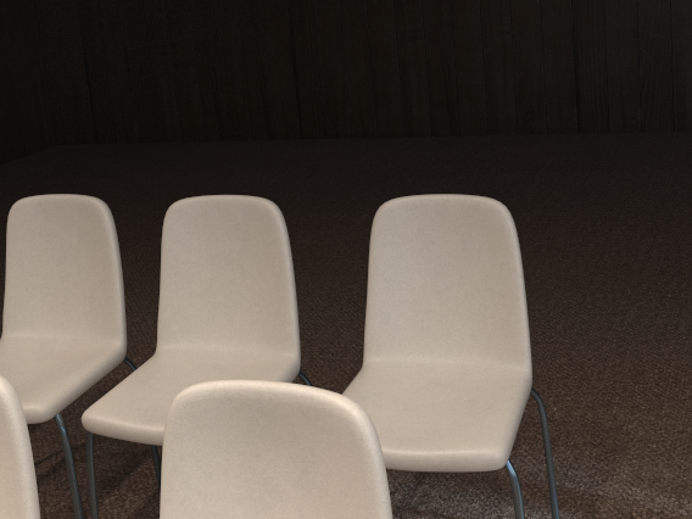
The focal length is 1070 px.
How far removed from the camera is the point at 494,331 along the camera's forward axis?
108 inches

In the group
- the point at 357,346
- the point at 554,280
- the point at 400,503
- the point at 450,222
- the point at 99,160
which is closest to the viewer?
the point at 450,222

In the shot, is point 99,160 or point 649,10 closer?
point 649,10

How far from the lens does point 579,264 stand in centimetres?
491

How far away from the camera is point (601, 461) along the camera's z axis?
10.6ft

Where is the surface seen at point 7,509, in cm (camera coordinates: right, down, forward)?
(-59, 44, 188)

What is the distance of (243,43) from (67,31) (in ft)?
5.42

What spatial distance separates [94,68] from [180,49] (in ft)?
2.84

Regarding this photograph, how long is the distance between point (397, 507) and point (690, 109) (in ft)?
16.8

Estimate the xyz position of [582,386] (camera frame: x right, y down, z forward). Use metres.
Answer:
(0.79, 0.42, 3.70)

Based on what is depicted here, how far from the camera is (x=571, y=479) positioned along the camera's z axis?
10.3 ft

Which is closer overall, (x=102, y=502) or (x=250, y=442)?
(x=250, y=442)

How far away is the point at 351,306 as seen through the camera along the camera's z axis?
464cm

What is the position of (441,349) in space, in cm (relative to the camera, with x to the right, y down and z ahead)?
(24, 23, 280)

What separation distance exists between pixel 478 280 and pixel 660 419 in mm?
1035

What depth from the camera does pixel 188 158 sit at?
8069mm

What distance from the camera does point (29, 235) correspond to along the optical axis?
10.5 ft

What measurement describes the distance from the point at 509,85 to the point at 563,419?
181 inches

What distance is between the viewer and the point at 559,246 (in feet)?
17.0

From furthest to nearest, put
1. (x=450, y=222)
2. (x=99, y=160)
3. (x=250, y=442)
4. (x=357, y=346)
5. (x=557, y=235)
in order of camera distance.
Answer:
(x=99, y=160), (x=557, y=235), (x=357, y=346), (x=450, y=222), (x=250, y=442)

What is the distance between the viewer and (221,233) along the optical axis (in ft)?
9.77

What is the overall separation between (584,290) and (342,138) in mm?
3977

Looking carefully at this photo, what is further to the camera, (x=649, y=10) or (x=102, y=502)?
(x=649, y=10)
